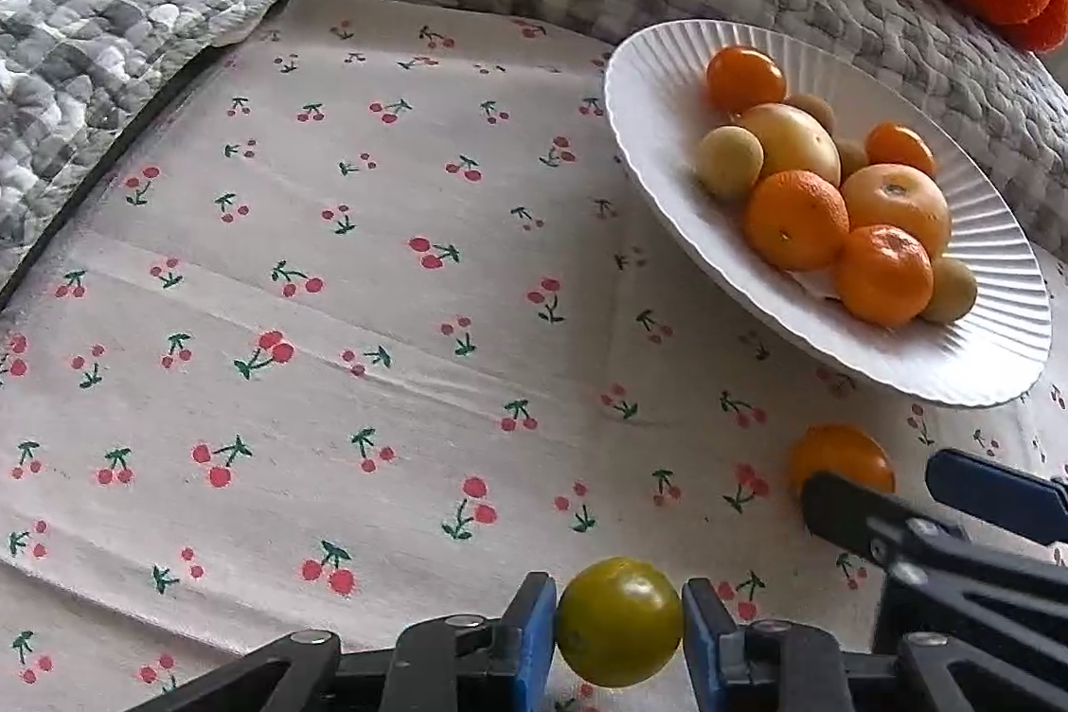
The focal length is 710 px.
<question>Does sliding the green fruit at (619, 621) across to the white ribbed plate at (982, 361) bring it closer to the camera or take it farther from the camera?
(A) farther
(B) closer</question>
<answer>(A)</answer>
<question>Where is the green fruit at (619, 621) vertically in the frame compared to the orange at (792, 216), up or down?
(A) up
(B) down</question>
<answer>(B)</answer>
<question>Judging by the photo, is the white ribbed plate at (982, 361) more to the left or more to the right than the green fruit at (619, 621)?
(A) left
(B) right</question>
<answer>(B)</answer>
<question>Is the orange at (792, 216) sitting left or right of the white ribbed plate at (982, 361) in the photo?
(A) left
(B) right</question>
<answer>(A)</answer>
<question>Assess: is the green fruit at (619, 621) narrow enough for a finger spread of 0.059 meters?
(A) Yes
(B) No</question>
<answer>(A)</answer>
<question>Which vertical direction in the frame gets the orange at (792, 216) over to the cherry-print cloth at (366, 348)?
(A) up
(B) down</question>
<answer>(B)</answer>
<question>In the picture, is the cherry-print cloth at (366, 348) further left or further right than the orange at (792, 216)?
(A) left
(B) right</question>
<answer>(A)</answer>
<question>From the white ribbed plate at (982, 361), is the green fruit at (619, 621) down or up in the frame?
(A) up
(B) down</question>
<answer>(B)</answer>
